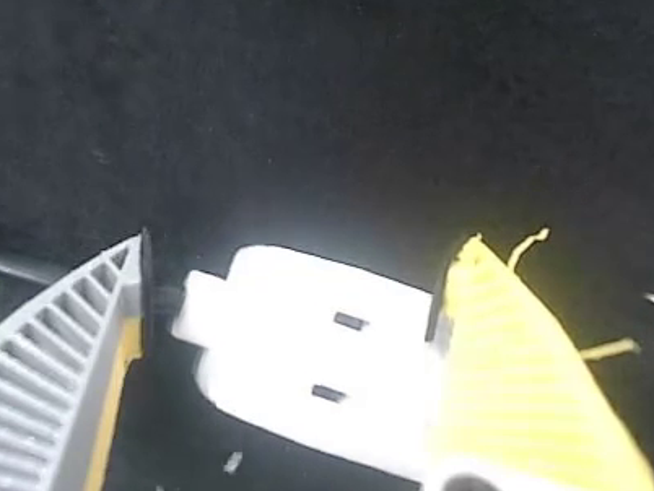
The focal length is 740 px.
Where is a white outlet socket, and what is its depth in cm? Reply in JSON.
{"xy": [324, 355], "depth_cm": 12.8}
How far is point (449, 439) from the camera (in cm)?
8.7
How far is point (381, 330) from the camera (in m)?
0.129
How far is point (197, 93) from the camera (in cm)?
15.4
